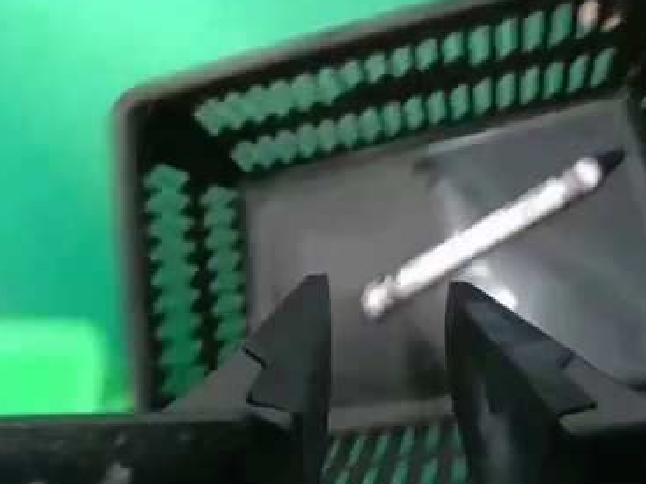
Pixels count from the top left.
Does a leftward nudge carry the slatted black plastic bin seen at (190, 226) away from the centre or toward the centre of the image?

away from the centre

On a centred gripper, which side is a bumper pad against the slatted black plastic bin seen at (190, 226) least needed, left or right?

right

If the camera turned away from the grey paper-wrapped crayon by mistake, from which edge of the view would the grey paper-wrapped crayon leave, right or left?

right

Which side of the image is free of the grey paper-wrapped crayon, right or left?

left

